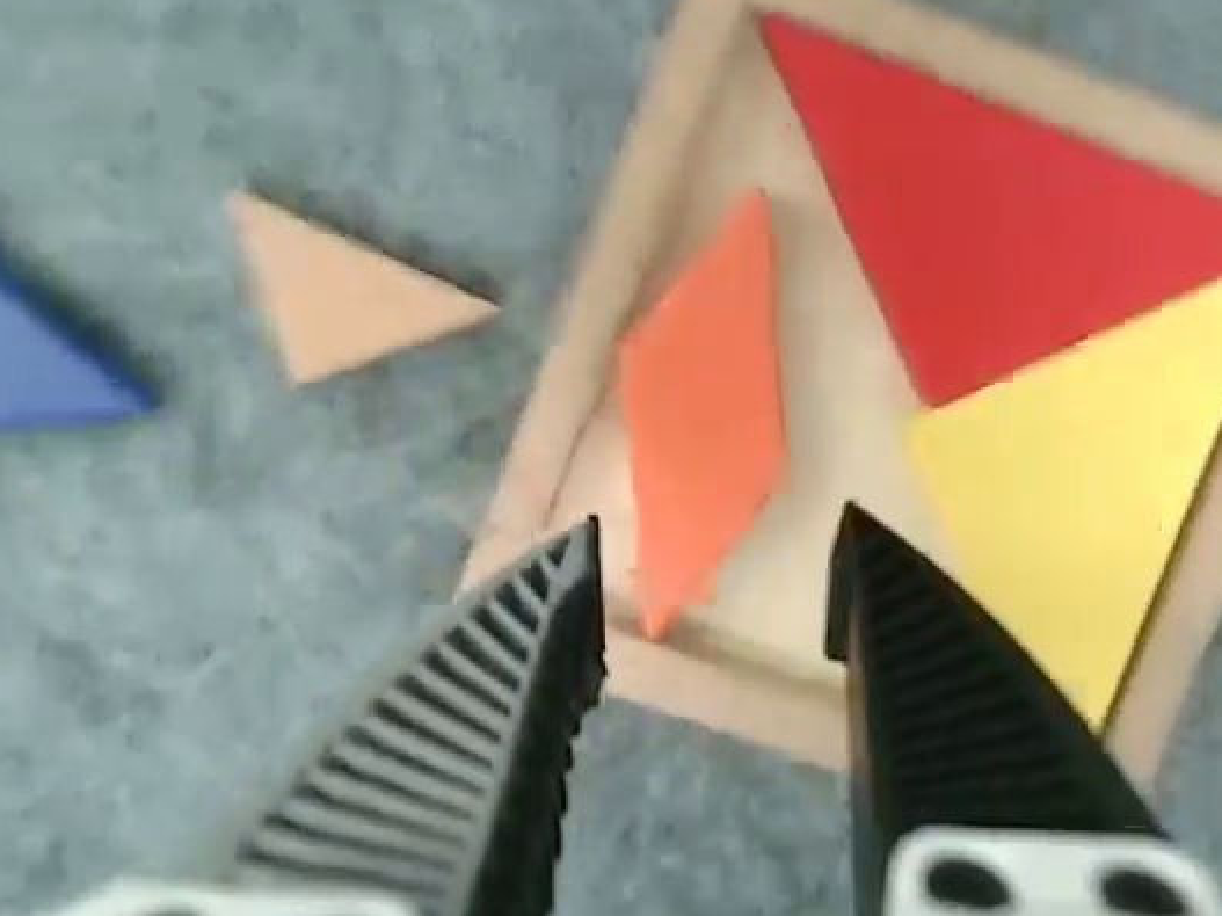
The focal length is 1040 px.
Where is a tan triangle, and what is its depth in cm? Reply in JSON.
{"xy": [335, 291], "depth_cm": 16.8}
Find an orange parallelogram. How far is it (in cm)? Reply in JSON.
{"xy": [699, 409], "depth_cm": 17.2}
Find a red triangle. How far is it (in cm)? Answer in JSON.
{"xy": [995, 212], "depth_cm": 17.5}
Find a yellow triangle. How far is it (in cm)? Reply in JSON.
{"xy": [1111, 476], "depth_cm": 17.9}
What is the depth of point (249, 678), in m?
0.180
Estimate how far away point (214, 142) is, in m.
0.175
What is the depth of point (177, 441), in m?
0.176
